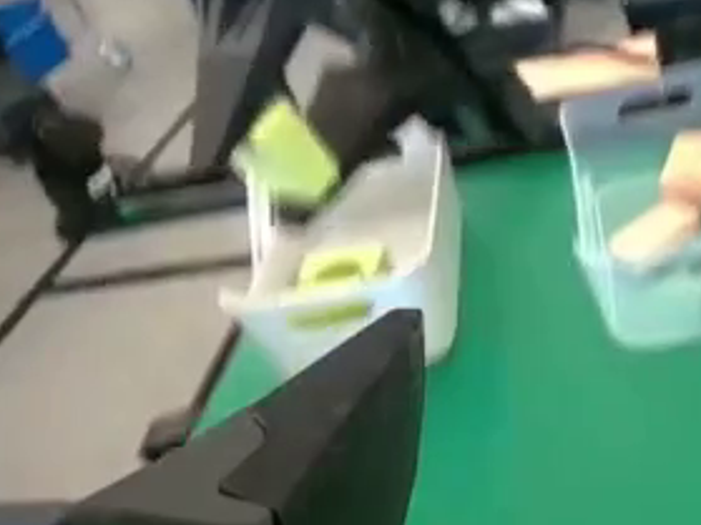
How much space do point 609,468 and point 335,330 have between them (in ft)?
0.601

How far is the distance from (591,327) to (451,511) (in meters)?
0.145

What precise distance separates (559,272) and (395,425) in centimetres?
48.1

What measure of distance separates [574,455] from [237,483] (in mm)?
398

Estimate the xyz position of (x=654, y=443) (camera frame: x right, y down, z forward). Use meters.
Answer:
(0.161, 0.096, 0.414)

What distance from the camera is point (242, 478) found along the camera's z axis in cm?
6.5

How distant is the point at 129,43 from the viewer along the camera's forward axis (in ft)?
12.788

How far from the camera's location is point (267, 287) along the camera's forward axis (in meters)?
0.569

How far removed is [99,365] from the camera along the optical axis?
6.674ft

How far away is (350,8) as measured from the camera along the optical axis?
28.2 centimetres

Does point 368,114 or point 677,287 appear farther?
point 677,287

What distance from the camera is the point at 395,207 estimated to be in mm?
656

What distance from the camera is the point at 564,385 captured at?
47.1 cm

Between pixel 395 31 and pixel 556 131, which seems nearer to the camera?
pixel 395 31

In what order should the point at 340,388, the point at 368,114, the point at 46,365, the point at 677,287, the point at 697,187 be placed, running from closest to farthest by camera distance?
the point at 340,388 → the point at 368,114 → the point at 677,287 → the point at 697,187 → the point at 46,365

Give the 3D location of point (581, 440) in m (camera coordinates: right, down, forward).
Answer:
(0.127, 0.098, 0.435)

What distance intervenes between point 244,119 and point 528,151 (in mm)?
472

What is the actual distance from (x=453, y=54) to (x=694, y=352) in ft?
0.850

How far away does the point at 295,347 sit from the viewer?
1.723ft

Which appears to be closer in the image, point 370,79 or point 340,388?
point 340,388

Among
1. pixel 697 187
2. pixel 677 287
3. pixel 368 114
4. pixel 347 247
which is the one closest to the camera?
pixel 368 114

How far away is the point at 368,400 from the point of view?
0.260ft

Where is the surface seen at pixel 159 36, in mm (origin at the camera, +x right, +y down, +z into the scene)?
(-848, -1038, 3863)
